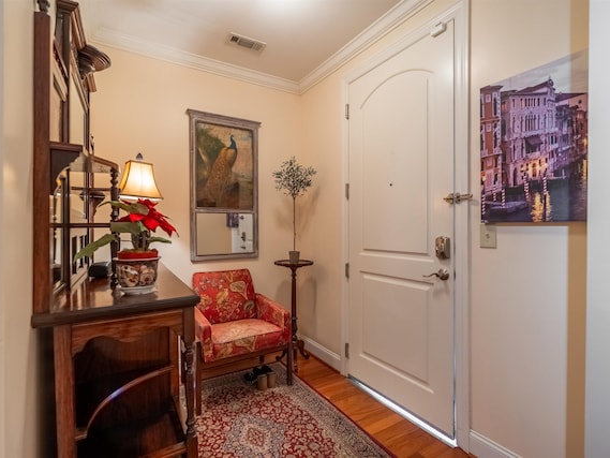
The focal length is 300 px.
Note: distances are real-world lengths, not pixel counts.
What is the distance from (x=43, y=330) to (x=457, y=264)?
1.92m

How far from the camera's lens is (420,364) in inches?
76.2

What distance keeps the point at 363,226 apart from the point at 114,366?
178 cm

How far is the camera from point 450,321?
177 cm

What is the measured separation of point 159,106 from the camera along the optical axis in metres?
2.51

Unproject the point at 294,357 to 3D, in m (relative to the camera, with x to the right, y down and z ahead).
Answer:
(-0.09, 1.11, 2.61)

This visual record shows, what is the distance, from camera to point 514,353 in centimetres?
149

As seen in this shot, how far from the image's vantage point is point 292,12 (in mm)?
2069

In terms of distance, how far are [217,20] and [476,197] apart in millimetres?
2100

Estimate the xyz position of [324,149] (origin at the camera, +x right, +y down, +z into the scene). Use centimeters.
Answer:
(18, -74, 283)

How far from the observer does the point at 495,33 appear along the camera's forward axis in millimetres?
1550

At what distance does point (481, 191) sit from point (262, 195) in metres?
1.94

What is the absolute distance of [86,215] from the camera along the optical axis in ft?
5.19

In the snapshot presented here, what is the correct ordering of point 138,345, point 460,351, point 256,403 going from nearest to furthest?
1. point 138,345
2. point 460,351
3. point 256,403

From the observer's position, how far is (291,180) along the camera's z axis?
2795 millimetres

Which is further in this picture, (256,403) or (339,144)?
(339,144)

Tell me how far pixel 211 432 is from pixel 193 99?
254cm

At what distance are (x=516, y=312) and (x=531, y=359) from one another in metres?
0.22

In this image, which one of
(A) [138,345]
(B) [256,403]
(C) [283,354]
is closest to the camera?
(A) [138,345]

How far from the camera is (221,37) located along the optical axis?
2355 mm

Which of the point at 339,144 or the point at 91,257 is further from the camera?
the point at 339,144

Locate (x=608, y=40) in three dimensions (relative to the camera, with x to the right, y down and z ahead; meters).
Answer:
(1.05, -0.65, 1.06)

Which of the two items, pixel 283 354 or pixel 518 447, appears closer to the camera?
pixel 518 447
